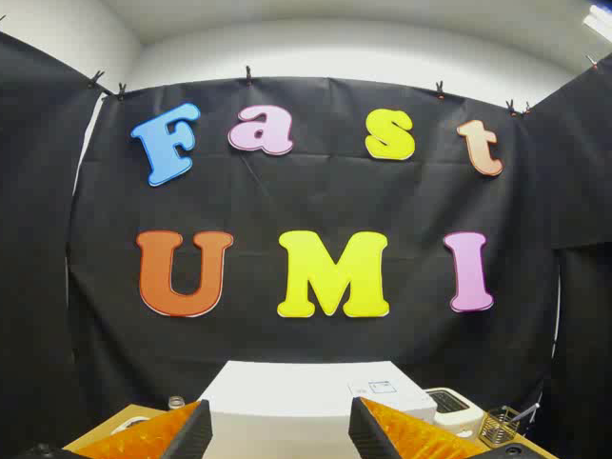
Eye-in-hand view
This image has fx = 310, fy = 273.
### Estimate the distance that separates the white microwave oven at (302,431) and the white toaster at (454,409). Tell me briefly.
approx 35.9cm

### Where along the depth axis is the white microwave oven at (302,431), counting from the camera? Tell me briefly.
Maybe 35.8cm.

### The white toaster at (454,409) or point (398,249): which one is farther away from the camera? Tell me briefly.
Point (398,249) is the farther one.

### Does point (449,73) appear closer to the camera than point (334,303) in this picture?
No.

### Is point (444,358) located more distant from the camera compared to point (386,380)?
Yes.

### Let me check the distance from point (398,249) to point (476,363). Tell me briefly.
51.3cm or so.

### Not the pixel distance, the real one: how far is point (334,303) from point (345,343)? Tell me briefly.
Roughly 14.4cm in a straight line.

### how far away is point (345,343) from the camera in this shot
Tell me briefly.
Approximately 84.5cm.

